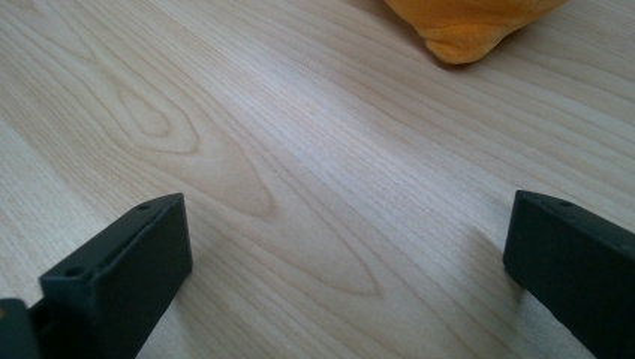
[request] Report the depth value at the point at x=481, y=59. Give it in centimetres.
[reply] 13.5 centimetres
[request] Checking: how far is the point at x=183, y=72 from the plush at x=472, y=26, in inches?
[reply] 4.4 inches
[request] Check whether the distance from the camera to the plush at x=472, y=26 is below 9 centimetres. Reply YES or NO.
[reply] NO
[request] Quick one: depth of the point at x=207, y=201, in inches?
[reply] 4.2 inches
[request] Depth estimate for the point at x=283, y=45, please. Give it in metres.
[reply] 0.139 metres
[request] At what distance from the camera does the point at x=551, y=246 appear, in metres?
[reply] 0.071 metres
